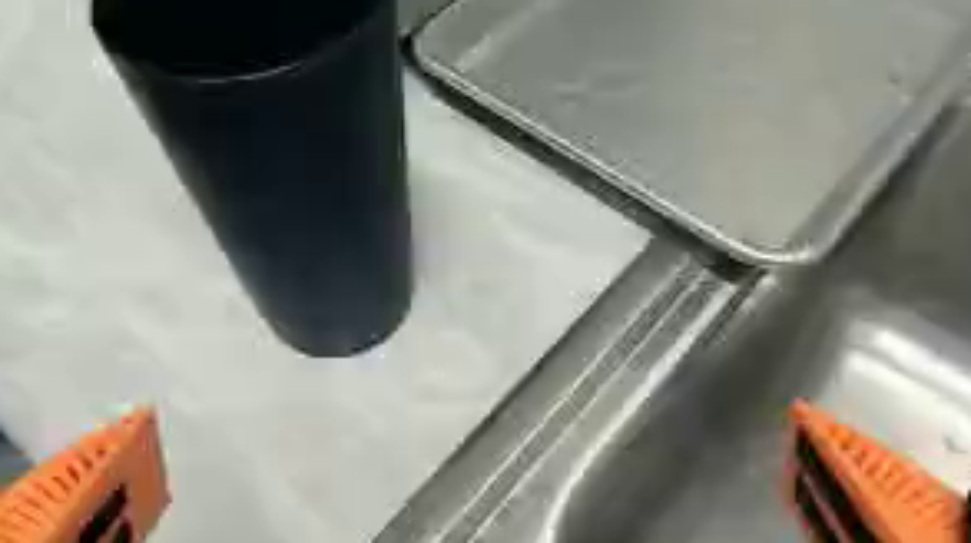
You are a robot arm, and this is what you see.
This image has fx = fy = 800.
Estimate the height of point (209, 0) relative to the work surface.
0.143 meters
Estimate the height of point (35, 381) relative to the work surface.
0.000 meters
